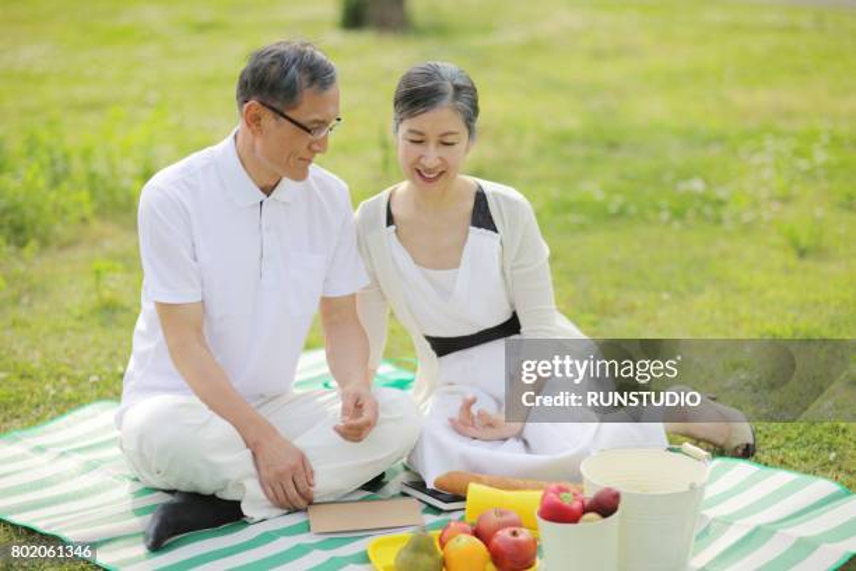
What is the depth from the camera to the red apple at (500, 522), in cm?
362.9
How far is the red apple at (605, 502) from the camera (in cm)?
330.9
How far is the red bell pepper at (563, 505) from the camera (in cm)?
328.9
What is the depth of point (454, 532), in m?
3.63
